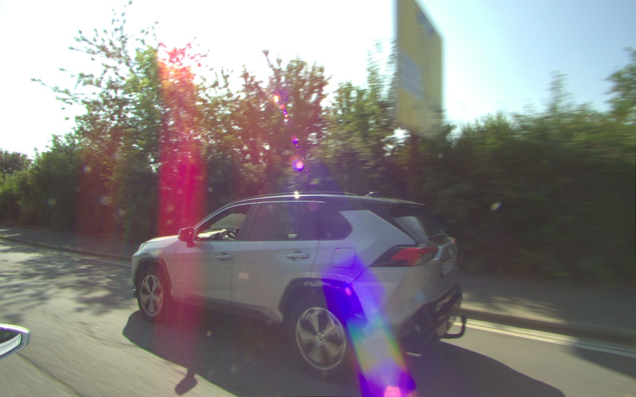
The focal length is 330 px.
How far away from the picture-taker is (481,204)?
23.2ft

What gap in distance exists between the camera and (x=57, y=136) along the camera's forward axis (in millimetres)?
16093

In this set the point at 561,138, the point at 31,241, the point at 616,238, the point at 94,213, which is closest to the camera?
the point at 616,238

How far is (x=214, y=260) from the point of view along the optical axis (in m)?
3.65

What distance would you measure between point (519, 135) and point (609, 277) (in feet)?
10.3

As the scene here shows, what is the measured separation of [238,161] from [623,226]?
11.1 metres

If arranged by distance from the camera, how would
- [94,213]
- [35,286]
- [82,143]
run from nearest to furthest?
[35,286], [94,213], [82,143]

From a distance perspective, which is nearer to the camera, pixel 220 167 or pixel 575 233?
pixel 575 233

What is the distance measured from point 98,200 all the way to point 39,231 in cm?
517

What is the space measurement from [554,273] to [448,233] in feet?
17.3

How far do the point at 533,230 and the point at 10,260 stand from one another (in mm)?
14003

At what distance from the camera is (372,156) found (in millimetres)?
9330

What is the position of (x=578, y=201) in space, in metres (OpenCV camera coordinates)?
(5.09, -0.06, 6.36)

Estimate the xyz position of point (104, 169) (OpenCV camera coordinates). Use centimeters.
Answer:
(-1036, -162, 1571)

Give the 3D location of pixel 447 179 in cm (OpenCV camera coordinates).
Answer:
(301, -57, 760)

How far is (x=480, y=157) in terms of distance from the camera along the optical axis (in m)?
7.08

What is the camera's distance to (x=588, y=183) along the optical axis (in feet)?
20.0

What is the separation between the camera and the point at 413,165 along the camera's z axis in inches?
310

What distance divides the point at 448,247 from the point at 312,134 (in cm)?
1068

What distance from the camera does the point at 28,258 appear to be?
1027cm

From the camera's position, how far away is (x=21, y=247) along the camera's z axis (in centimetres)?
1325

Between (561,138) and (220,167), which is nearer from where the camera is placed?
(561,138)

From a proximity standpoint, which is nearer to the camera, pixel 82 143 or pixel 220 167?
pixel 220 167
